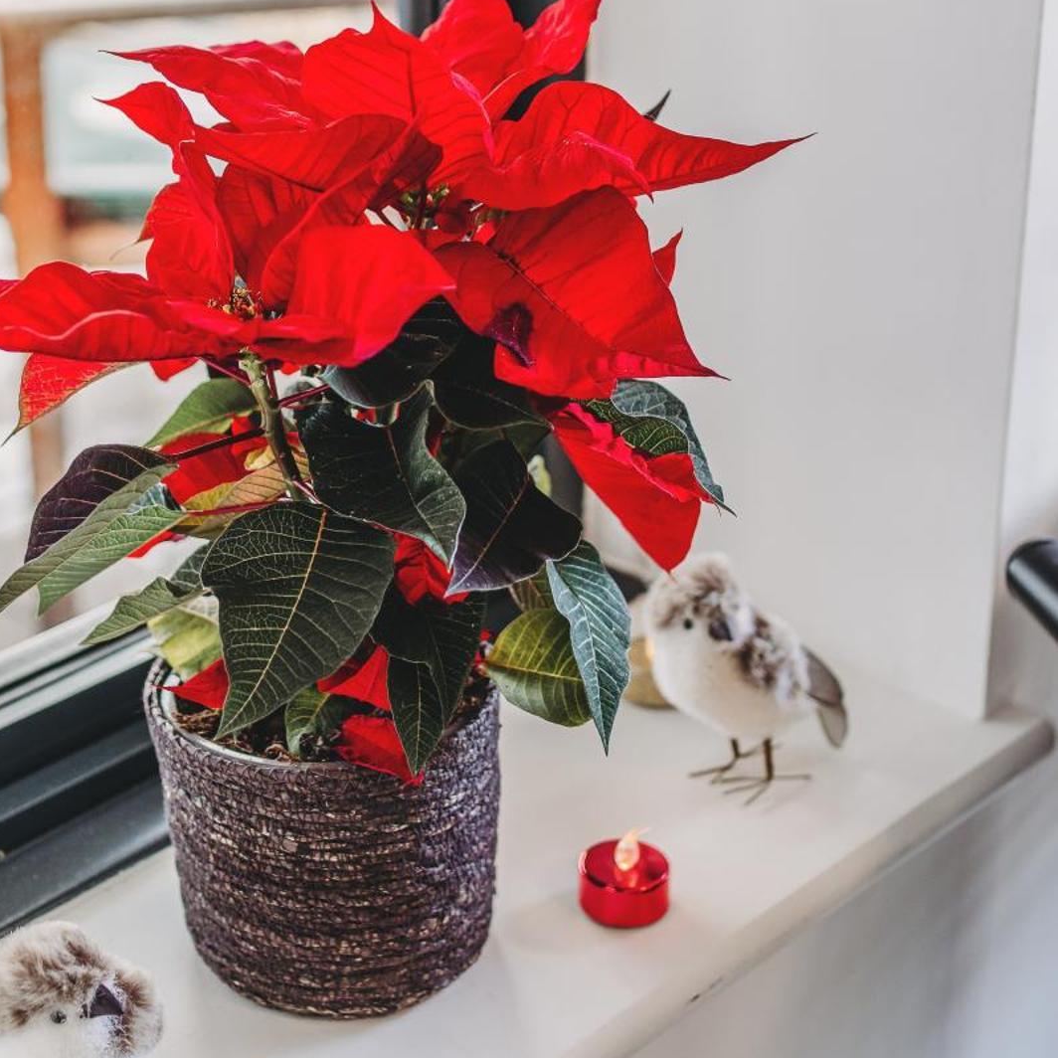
### Give an estimate of the distance between the woven basket planter at (330, 867) and the white and brown bird figurine at (66, 1032). Measure in m. Round it.
Straight line: 0.12 meters.

### is the green poinsettia leaf at (290, 601) over 0.03 meters wide
Return a boolean.
True

### I'm curious how wide the woven basket planter is. Measure in m. Round it.
The woven basket planter: about 0.12 meters.

### How much distance separates the camera from the woven basket planter, in m? Round it.
Approximately 1.06 meters.

### Please report the distance between the lens and the green poinsettia leaf at (290, 601). Measure in m. Round it.
About 0.95 meters from the camera.

